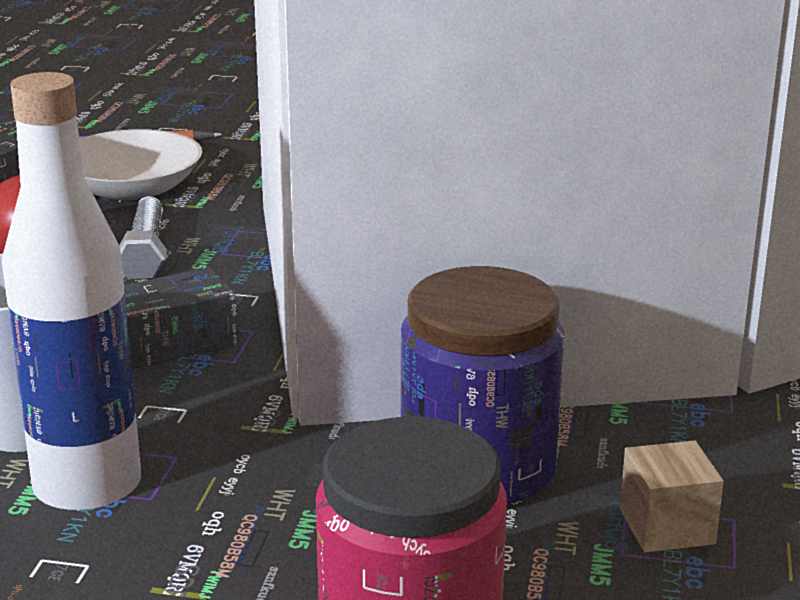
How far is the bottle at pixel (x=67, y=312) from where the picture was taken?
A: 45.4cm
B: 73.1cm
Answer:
B
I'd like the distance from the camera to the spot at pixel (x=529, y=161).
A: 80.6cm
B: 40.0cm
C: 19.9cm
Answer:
A
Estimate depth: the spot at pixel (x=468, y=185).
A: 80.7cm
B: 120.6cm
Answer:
A
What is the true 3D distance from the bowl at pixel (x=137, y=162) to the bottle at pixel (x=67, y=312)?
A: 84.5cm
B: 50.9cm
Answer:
B
